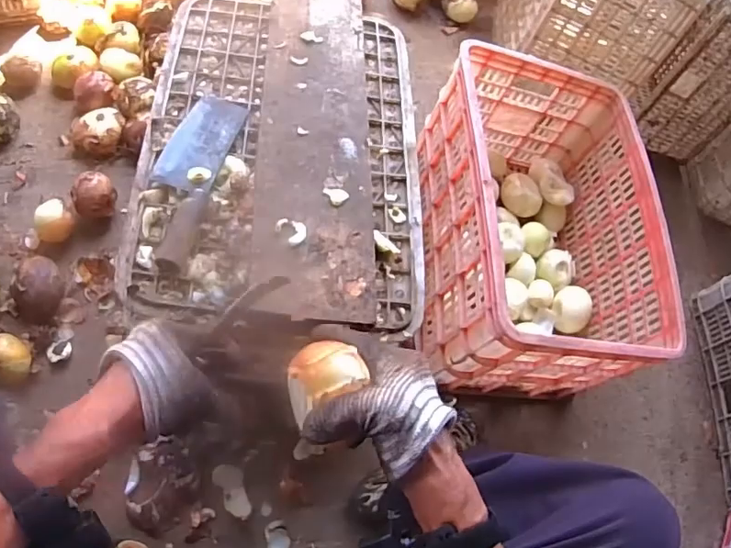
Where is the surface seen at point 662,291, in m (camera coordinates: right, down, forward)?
(0.465, 0.032, 0.790)

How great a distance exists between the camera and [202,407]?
38.3 cm

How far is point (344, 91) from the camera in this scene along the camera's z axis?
700 millimetres

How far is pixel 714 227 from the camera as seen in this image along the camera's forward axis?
1.28 m

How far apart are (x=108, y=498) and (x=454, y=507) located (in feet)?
1.75

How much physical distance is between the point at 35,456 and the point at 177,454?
44.1 cm

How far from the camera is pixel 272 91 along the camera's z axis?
670mm

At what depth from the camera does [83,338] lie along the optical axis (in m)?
0.77

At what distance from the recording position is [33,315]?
0.73 metres

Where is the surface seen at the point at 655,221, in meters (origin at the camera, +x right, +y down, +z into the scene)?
(0.468, -0.074, 0.817)

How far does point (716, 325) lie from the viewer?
1.07m

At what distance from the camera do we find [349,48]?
2.409 ft

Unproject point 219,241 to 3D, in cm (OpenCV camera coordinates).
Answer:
(-15.9, -3.5, 60.5)

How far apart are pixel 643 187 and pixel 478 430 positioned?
0.47 metres

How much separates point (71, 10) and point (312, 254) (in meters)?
0.80

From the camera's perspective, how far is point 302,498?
0.75 metres
